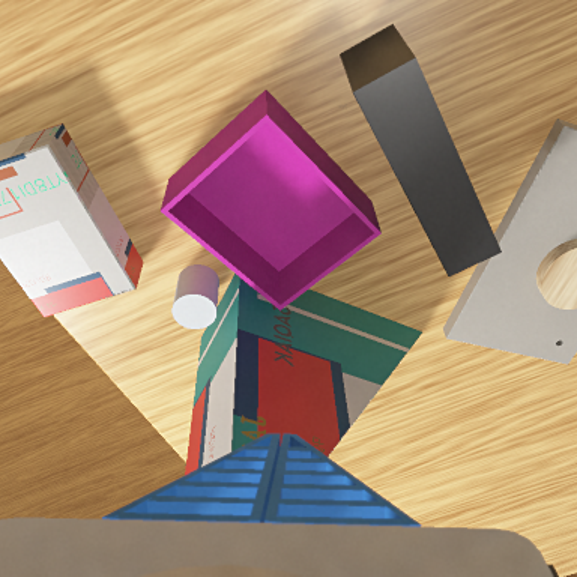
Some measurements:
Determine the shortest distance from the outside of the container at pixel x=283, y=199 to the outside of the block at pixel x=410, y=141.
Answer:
around 1.8 centimetres
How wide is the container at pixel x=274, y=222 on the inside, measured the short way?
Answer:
around 5.7 centimetres
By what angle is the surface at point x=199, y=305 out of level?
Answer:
around 1 deg
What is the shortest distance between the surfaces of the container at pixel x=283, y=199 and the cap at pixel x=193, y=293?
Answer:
around 2.2 centimetres
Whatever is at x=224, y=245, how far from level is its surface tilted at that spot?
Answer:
around 90 deg
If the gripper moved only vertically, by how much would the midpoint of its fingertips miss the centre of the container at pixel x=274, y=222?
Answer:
around 0.1 centimetres
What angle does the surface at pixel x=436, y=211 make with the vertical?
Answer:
around 90 deg
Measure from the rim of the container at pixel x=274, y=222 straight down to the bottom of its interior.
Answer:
around 2.8 centimetres
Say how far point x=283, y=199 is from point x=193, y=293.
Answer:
around 6.1 centimetres
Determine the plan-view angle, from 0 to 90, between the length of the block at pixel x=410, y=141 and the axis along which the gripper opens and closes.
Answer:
around 60 deg
